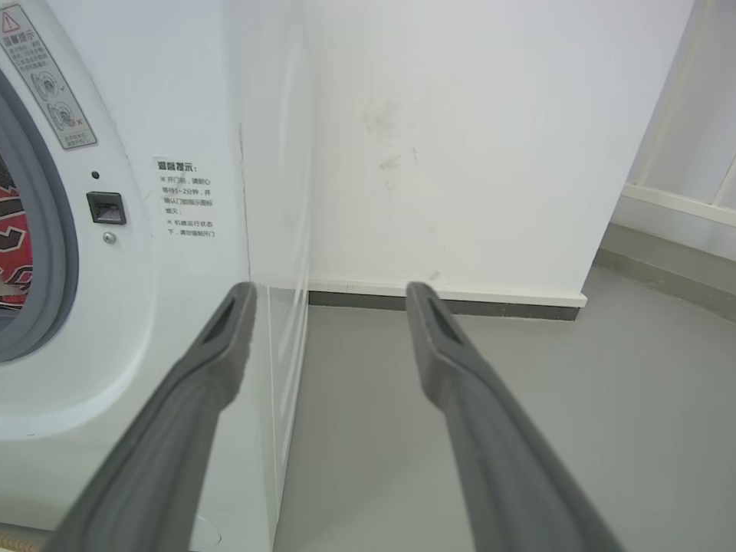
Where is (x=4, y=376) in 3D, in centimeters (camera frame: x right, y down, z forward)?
(-34.6, 9.6, 31.4)

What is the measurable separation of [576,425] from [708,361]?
447 mm

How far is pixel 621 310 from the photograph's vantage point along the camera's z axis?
3.529ft

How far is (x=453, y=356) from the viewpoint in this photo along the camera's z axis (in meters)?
0.088

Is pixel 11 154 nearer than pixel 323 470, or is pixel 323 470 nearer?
pixel 11 154

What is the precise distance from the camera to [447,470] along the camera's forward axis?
2.049 ft

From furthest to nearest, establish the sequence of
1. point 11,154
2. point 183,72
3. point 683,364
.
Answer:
point 683,364 > point 11,154 > point 183,72

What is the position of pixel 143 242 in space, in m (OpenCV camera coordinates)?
(-0.156, -0.023, 0.247)

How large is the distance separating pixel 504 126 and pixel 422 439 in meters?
0.621

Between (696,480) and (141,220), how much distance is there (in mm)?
890

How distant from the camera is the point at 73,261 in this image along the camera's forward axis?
10.13 inches

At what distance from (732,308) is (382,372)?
998 mm

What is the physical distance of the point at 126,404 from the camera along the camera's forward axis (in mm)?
304

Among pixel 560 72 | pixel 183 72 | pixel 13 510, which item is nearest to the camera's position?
pixel 183 72

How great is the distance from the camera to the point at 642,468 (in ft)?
2.180

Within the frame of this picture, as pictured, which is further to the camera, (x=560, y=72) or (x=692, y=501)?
(x=560, y=72)

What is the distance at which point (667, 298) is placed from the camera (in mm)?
1144

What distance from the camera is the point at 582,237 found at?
90.2 centimetres

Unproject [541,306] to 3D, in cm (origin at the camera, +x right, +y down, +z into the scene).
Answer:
(42.5, 7.5, 98.1)

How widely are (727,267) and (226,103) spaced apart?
1.534 metres

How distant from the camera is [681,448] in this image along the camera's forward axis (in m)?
0.704

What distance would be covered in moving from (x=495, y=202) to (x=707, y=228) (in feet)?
2.857

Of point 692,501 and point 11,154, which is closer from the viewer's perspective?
point 11,154
